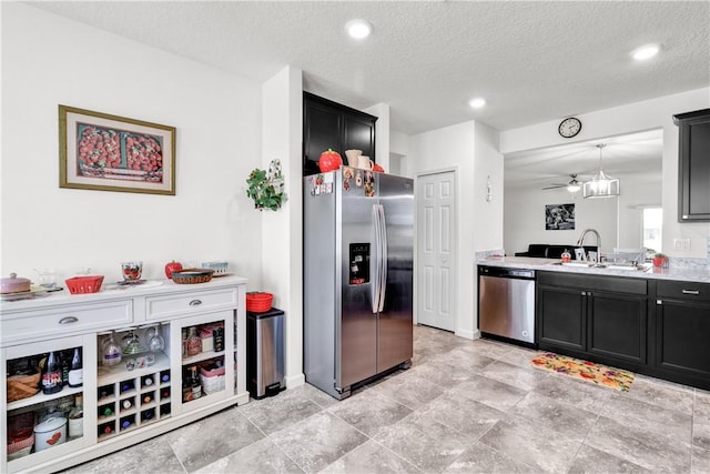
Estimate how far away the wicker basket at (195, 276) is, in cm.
236.7
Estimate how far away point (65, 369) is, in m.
1.97
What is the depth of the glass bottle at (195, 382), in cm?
245.9
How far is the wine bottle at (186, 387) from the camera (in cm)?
240.2
